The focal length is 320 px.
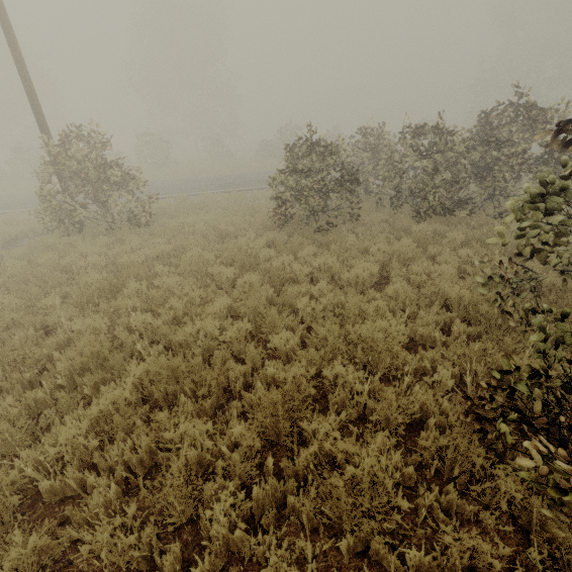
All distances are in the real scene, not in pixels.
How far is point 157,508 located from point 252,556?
3.56 feet

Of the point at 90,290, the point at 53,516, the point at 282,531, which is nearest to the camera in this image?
the point at 282,531

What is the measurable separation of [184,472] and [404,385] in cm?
280

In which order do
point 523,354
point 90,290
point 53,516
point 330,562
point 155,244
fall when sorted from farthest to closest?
point 155,244 > point 90,290 > point 523,354 > point 53,516 > point 330,562

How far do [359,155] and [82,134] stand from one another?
380 inches

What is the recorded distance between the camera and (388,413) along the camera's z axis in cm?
379

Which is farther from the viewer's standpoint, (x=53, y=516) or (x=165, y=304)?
(x=165, y=304)

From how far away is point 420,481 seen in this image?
3.33m

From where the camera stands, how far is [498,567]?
230 centimetres

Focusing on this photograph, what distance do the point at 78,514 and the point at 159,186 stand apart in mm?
19539

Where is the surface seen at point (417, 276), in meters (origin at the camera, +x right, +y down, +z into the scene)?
(2.93, -0.22, 7.12)

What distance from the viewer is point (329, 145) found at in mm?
9068

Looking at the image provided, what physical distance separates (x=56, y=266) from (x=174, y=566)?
26.8ft

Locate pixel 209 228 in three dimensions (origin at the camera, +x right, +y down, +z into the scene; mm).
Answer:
(-2516, -1909, 10771)

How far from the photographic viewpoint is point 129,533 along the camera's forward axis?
10.1 ft

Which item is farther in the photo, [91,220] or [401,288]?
[91,220]

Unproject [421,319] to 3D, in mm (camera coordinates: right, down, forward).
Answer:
(2243, 550, 5288)

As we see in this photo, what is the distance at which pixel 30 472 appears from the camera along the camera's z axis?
3315mm

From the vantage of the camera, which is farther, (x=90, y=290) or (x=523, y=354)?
(x=90, y=290)

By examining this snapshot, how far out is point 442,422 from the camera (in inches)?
146

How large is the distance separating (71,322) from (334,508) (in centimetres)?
528

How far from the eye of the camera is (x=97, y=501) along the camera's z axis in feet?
9.98

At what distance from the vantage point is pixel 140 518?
2964 millimetres
